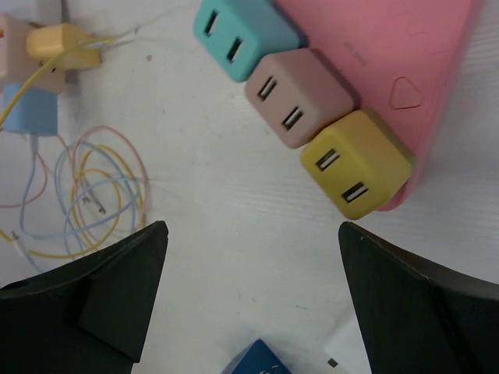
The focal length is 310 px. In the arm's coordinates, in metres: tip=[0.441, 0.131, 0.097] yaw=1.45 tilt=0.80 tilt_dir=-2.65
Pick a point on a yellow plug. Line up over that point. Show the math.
Yellow plug: at (357, 160)
Going straight down, the gripper lands at: (315, 190)
Error right in the image ~ 0.044 m
Error up in the image ~ 0.036 m
Image right, in the arm's axes = (cos(yaw), sin(yaw)) = (cos(1.45), sin(1.45)) = (0.121, 0.993)
Image up, in the arm's axes = (-sin(yaw), cos(yaw)) = (-0.993, 0.121)
Move = error right * image right + error up * image up = 0.044 * (0.121, 0.993) + 0.036 * (-0.993, 0.121) = (-0.030, 0.048) m
Target = tip + move = (0.441, 0.131) + (-0.030, 0.048) = (0.411, 0.179) m
Length of the move = sqrt((-0.030)**2 + 0.048**2) = 0.057 m
Already lined up (within 0.02 m)? 0.057 >= 0.02, so no
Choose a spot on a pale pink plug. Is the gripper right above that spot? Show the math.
Pale pink plug: at (293, 91)
Going straight down, the gripper lands at: (315, 190)
Error right in the image ~ 0.016 m, ignoring height (the point only appears left of the landing spot because of the viewpoint)
Error up in the image ~ 0.063 m
Image right, in the arm's axes = (cos(yaw), sin(yaw)) = (cos(1.45), sin(1.45)) = (0.121, 0.993)
Image up, in the arm's axes = (-sin(yaw), cos(yaw)) = (-0.993, 0.121)
Move = error right * image right + error up * image up = 0.016 * (0.121, 0.993) + 0.063 * (-0.993, 0.121) = (-0.061, 0.024) m
Target = tip + move = (0.441, 0.131) + (-0.061, 0.024) = (0.380, 0.155) m
Length of the move = sqrt((-0.061)**2 + 0.024**2) = 0.066 m
Lined up (within 0.02 m)? 0.066 >= 0.02, so no
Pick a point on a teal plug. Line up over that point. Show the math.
Teal plug: at (239, 31)
Going straight down, the gripper lands at: (315, 190)
Error right in the image ~ -0.009 m
Error up in the image ~ 0.090 m
Image right, in the arm's axes = (cos(yaw), sin(yaw)) = (cos(1.45), sin(1.45)) = (0.121, 0.993)
Image up, in the arm's axes = (-sin(yaw), cos(yaw)) = (-0.993, 0.121)
Move = error right * image right + error up * image up = -0.009 * (0.121, 0.993) + 0.090 * (-0.993, 0.121) = (-0.090, 0.002) m
Target = tip + move = (0.441, 0.131) + (-0.090, 0.002) = (0.351, 0.133) m
Length of the move = sqrt((-0.090)**2 + 0.002**2) = 0.090 m
Already lined up (within 0.02 m)? 0.090 >= 0.02, so no
